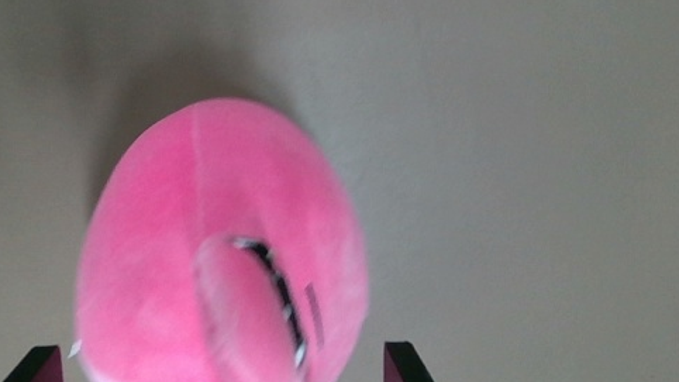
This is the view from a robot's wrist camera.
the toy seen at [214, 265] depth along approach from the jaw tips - 2.9 cm
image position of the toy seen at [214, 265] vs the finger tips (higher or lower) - Higher
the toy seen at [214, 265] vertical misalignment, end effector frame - Up by 1.8 cm
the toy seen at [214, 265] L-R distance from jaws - Left by 0.5 cm
